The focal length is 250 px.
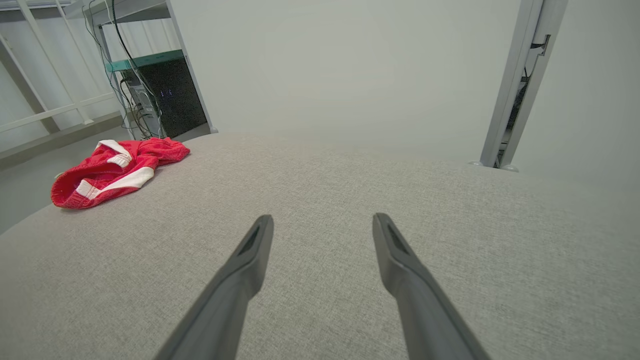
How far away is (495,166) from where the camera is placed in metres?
0.59

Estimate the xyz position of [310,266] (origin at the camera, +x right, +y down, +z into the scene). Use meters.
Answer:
(-0.008, 0.056, 0.206)

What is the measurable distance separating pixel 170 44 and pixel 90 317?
275.9 centimetres

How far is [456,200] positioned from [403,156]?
0.14 metres

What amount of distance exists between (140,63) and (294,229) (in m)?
1.58

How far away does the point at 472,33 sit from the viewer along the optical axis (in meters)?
0.47

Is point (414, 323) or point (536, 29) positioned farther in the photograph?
point (536, 29)

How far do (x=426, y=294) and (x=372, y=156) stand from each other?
33.5 cm

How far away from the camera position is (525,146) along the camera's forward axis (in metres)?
0.53

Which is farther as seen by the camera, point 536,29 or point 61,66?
point 61,66

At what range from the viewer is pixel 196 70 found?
885 millimetres

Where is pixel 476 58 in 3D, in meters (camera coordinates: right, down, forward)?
(0.316, -0.284, 0.485)

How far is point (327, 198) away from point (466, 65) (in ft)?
1.50

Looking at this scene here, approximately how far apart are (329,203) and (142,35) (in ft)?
8.96

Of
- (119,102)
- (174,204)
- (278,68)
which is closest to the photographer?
(174,204)

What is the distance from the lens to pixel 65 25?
157.4cm

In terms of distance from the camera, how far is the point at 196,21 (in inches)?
29.95

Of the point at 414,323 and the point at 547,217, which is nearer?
the point at 414,323

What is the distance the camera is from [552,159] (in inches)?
20.25

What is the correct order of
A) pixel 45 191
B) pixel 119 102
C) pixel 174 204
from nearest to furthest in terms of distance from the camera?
pixel 174 204 < pixel 45 191 < pixel 119 102

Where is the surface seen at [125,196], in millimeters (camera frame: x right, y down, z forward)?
(-279, -4, 349)

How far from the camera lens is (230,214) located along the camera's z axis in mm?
278

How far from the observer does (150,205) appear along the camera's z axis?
31.7 centimetres
